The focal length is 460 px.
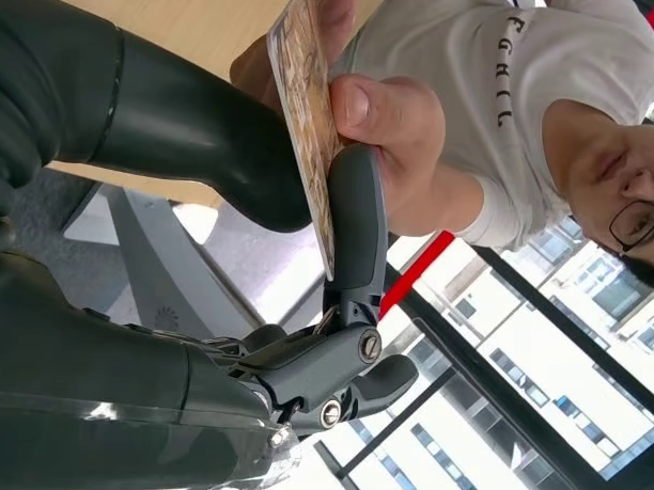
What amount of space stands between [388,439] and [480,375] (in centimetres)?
101.6

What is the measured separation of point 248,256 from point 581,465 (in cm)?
260.7

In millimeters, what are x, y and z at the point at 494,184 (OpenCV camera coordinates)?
(275, -100, 752)

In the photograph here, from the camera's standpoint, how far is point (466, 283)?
154.90 inches

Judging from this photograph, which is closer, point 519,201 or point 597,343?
point 519,201

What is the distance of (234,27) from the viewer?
49.9 cm

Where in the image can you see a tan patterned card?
(301, 105)

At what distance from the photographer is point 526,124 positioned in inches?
29.33

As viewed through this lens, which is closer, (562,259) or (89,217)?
(89,217)

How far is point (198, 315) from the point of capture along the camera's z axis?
51.39 inches

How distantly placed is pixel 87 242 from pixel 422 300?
8.784 ft

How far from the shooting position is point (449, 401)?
367.6cm

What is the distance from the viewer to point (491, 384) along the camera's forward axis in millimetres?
3344

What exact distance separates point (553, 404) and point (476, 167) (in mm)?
3213

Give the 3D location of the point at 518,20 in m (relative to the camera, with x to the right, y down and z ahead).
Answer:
(0.328, -0.383, 0.780)

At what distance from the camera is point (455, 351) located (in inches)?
136.60

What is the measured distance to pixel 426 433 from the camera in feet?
12.192

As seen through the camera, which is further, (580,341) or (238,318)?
(580,341)
